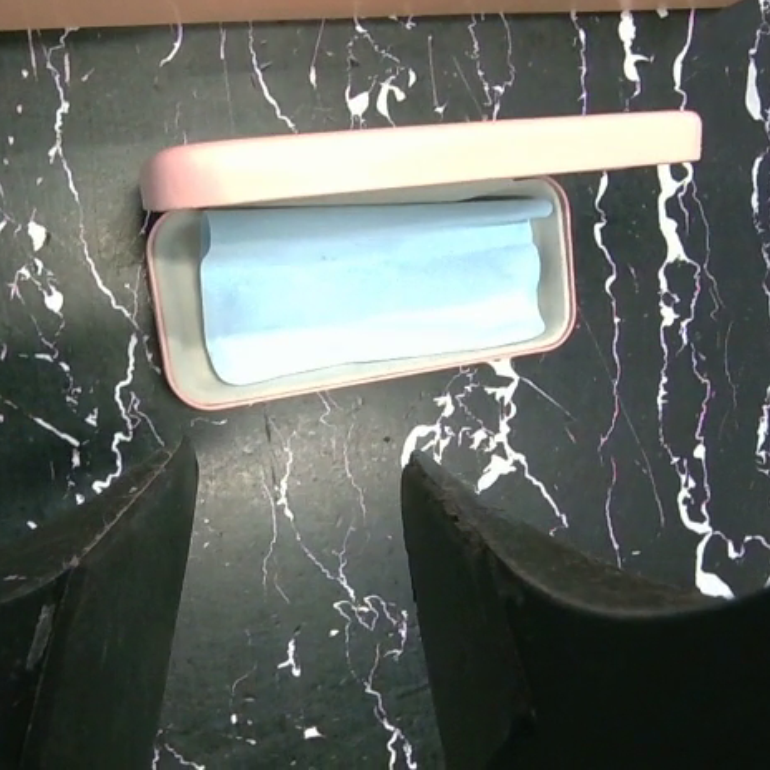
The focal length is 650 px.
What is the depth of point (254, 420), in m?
0.24
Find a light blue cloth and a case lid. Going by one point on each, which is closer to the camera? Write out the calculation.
Light blue cloth: at (321, 287), depth ≈ 24.0 cm
Case lid: at (332, 163), depth ≈ 15.3 cm
Compare the depths: 15.3 < 24.0
Closer: case lid
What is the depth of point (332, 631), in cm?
26.1
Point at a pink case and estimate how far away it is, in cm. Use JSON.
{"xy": [505, 156], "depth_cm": 16.6}
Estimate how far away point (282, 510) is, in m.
0.25
